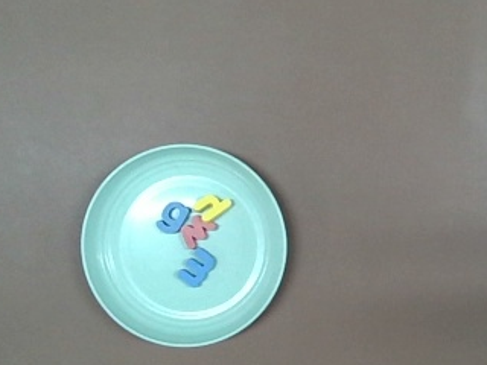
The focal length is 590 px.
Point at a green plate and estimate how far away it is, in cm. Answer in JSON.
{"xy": [183, 224], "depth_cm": 59.5}
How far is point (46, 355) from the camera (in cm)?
59.8
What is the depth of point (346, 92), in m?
0.609
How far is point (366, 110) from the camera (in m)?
0.611
